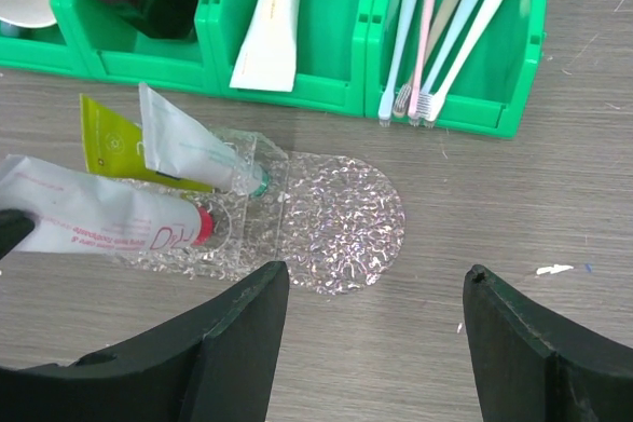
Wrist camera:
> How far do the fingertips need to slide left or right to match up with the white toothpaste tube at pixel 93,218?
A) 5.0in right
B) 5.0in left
B)
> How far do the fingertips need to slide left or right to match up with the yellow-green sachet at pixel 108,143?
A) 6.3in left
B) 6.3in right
A)
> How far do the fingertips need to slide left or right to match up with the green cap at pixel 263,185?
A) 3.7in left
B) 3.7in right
A)
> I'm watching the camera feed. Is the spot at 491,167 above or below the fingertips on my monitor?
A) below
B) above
B)
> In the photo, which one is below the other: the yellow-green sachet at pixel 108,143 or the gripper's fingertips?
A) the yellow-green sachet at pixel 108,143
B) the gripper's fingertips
B)
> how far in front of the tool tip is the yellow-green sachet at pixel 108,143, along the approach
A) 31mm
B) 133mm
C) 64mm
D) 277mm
B)
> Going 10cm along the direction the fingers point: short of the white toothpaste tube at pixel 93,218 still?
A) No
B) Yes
A)
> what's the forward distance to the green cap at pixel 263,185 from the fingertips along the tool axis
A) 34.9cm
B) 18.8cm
B)
